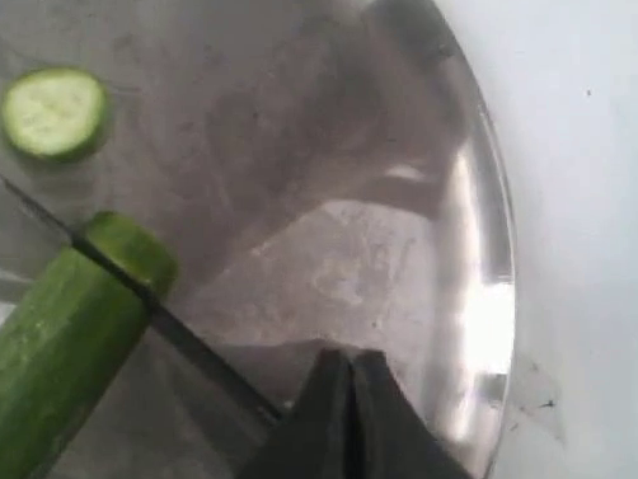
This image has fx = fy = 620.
Question: The cucumber at column 40, row 365 is how far from the round slice at column 57, row 111? Roughly is fine.
Answer: 2in.

Question: Estimate the distance from the camera to the round slice at column 57, row 111. Roughly is fine.
Answer: 6in.

Question: The knife at column 200, row 348 — depth? Roughly is fine.
Answer: 7in.

Question: Determine whether the point at column 406, row 364 or the point at column 0, row 228 is closer to the camera.
Answer: The point at column 0, row 228.

Question: Distance of the cucumber at column 40, row 365 from the lens? Roughly is fine.
Answer: 5in.

